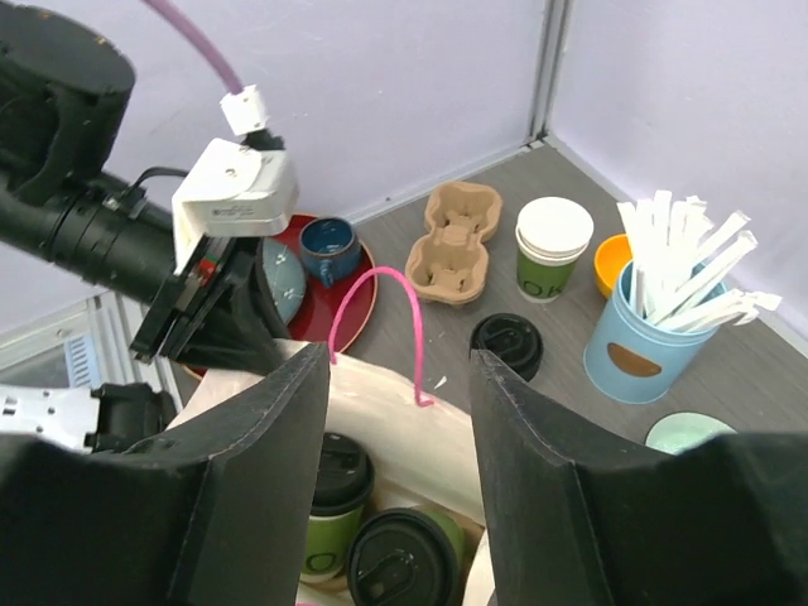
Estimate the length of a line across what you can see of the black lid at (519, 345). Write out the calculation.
Actual size ≈ 8.4 cm
Opposite edges: (480, 323), (541, 358)
Size in the image = √((541 - 480)² + (358 - 323)²) = 70 px
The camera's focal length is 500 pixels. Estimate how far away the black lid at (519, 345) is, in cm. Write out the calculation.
Distance from the camera = focal length × actual size / size in the image = 500 × 8.4 / 70 = 60.0 cm
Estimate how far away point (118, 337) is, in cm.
68.7
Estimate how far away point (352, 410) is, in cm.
41.1
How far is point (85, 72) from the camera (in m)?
0.223
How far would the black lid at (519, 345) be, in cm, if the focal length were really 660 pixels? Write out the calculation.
Distance from the camera = focal length × actual size / size in the image = 660 × 8.4 / 70 = 79.2 cm
